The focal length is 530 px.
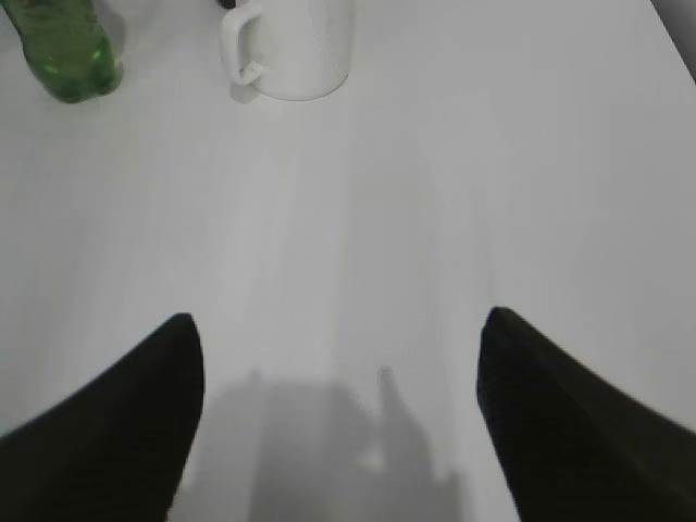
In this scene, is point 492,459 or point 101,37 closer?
point 492,459

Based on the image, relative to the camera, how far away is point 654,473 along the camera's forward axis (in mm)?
65

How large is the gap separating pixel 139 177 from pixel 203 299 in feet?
0.350

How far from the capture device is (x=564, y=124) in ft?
1.235

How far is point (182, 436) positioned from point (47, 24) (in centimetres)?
34.7

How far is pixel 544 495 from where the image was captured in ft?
0.295

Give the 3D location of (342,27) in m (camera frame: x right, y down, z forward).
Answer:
(-0.006, -0.149, 0.373)

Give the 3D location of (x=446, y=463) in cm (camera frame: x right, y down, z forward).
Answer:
(4.4, 10.2, 24.7)

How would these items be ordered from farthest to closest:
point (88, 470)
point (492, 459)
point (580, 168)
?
1. point (580, 168)
2. point (492, 459)
3. point (88, 470)

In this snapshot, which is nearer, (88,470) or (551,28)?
(88,470)

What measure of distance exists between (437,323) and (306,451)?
3.71 inches

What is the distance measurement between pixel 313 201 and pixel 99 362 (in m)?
0.149

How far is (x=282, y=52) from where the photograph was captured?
36.1 centimetres

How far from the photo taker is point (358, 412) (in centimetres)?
26.0

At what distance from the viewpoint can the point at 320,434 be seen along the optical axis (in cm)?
25.4

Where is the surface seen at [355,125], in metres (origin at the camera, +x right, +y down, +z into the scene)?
(0.003, -0.082, 0.377)

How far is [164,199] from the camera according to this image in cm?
33.7

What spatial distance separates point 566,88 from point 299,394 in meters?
0.296

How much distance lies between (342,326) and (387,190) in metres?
0.100

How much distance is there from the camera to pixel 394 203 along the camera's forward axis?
1.100ft

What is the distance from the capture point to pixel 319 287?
300 millimetres

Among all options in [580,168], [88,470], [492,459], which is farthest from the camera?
[580,168]

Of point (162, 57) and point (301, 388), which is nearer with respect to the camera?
point (301, 388)
